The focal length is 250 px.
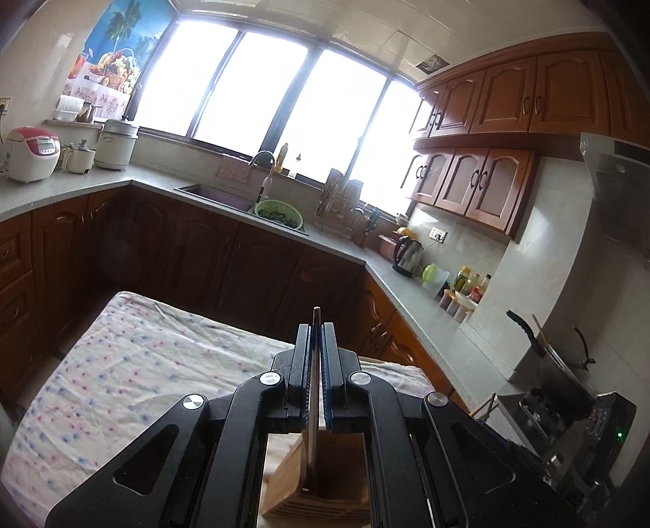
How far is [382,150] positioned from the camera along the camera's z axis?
6.251 feet

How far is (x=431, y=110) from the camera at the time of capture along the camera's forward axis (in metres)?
1.39

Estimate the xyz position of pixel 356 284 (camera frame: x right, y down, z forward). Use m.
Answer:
(0.245, 0.102, 1.400)

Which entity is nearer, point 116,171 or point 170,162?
point 116,171

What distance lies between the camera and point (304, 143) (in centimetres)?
181.7

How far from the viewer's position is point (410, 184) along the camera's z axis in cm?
169.3

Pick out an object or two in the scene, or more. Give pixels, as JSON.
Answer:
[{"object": "thin wooden chopstick", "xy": [315, 366]}]

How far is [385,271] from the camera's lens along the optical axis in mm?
1368

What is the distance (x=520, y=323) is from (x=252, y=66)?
233.5 cm

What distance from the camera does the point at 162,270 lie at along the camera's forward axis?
1.27 metres

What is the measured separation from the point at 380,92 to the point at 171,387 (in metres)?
2.32

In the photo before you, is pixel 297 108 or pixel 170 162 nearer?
pixel 170 162

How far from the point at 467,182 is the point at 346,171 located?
3.423ft

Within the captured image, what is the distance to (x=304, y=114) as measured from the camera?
173.7 centimetres

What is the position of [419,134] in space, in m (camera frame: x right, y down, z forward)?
(0.763, -0.949, 1.509)

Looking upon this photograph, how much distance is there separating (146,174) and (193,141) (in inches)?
21.08

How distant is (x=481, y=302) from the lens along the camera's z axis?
89.9 centimetres
